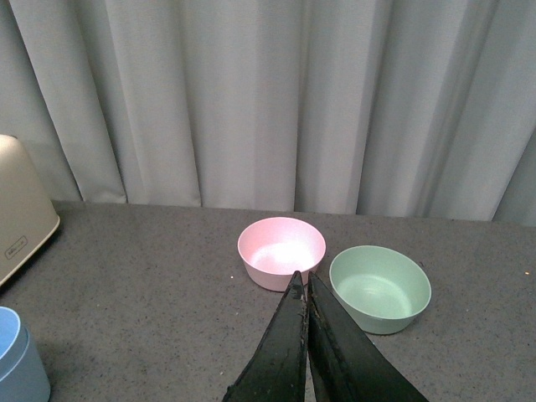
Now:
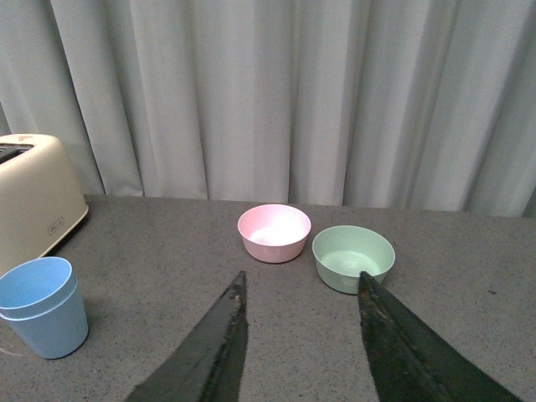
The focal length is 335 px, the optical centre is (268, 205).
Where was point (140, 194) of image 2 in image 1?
[122, 201]
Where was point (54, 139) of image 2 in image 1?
[12, 141]
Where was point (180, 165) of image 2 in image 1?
[168, 168]
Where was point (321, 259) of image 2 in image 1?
[338, 287]
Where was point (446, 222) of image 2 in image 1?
[477, 234]
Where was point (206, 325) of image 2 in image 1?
on the gripper
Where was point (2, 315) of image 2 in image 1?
out of view
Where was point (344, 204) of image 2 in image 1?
[359, 212]
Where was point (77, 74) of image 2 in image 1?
[37, 60]
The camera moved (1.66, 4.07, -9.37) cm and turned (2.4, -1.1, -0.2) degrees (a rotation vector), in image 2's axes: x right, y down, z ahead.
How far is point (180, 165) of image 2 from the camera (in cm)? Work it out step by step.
In image 1: (168, 168)
Lens distortion: small
Corrected for the turn = (168, 168) rotated by (-2.4, 1.1, 0.2) degrees = (175, 182)
Parallax in y = 182 - 165 = 17 px
Pixels from centre = 182 - 205 = -23 px
Depth = (focal length * move down - pixels from centre * move ahead) / parallax = (335 * 4.07 - (-23) * (-9.37)) / 17 = (1363.45 - 215.51) / 17 = 1147.94 / 17 = 67.5 cm
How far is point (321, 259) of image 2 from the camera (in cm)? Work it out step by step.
In image 1: (338, 287)
Lens distortion: small
Corrected for the turn = (338, 287) rotated by (-2.4, 1.1, 0.2) degrees = (345, 303)
Parallax in y = 303 - 259 = 44 px
Pixels from centre = 303 - 205 = 98 px
Depth = (focal length * move down - pixels from centre * move ahead) / parallax = (335 * 4.07 - 98 * (-9.37)) / 44 = (1363.45 - (-918.26)) / 44 = 2281.71 / 44 = 51.9 cm
